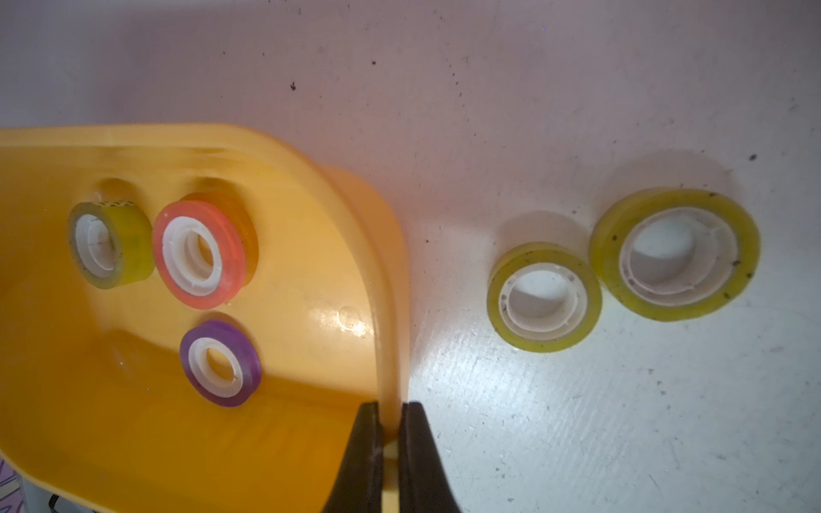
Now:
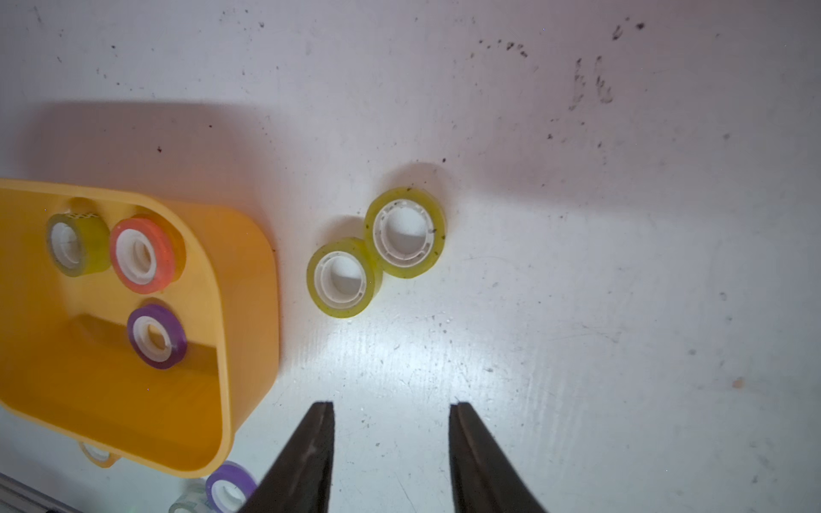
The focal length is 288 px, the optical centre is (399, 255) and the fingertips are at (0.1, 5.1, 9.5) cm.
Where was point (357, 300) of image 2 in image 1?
[560, 333]
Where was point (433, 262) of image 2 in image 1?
[715, 307]
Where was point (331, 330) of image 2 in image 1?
[484, 354]
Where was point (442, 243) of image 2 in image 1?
[743, 283]
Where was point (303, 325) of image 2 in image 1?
[446, 341]
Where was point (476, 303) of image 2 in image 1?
[733, 367]
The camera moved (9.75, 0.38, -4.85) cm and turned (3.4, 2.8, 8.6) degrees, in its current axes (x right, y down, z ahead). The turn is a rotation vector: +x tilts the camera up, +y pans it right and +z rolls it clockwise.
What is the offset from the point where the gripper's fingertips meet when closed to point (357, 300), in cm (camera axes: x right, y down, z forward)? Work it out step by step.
Match in image 1: (560, 333)
Lens distortion: small
Corrected for the turn = (560, 333) rotated by (-3.4, -2.8, -8.6) degrees = (555, 325)
Disparity in x = 555 - 357 = 198 px
Pixels from centre = 555 - 399 = 156 px
Depth = (focal length × move right - pixels from centre × move ahead) / disparity = (288 × 9.75 - 156 × (-4.85)) / 198 = (2808 - (-756.6)) / 198 = 3564.6 / 198 = 18.0 cm
Right of the camera ≈ -2.6 cm
Down from the camera ≈ 2.6 cm
Offset = (right, down, depth) - fingertips = (-2.6, 2.6, 18.0) - (0.1, 5.1, 9.5) = (-2.7, -2.5, 8.5) cm
Between the fingers? no
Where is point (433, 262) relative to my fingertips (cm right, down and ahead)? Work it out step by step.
Match in image 1: (715, 307)
Lens distortion: small
Corrected for the turn = (715, 307) rotated by (-3.4, -2.8, -8.6) degrees = (693, 277)
Disparity in x = 693 - 433 = 260 px
Pixels from centre = 693 - 399 = 294 px
Depth = (focal length × move right - pixels from centre × move ahead) / disparity = (288 × 9.75 - 294 × (-4.85)) / 260 = (2808 - (-1425.9)) / 260 = 4233.9 / 260 = 16.3 cm
Right of the camera = (x - centre x) × depth / focal length = (433 - 399) × 16.3 / 288 = 1.9 cm
Down from the camera = (y - centre y) × depth / focal length = (262 - 255) × 16.3 / 288 = 0.4 cm
Offset = (right, down, depth) - fingertips = (1.9, 0.4, 16.3) - (0.1, 5.1, 9.5) = (1.8, -4.7, 6.8) cm
Between the fingers? no
